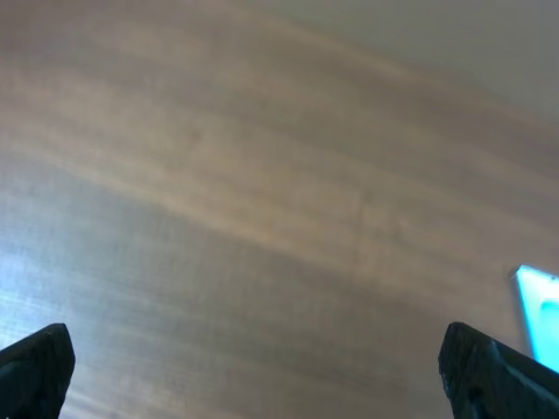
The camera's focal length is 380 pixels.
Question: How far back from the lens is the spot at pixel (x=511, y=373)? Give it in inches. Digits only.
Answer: 2.8

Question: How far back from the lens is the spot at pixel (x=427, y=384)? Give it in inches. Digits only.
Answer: 10.4

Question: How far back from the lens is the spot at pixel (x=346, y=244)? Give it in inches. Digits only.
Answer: 12.6

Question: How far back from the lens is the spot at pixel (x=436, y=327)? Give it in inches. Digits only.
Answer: 11.6

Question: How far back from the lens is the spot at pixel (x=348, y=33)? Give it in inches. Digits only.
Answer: 21.3

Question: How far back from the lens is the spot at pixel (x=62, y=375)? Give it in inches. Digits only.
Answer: 3.4

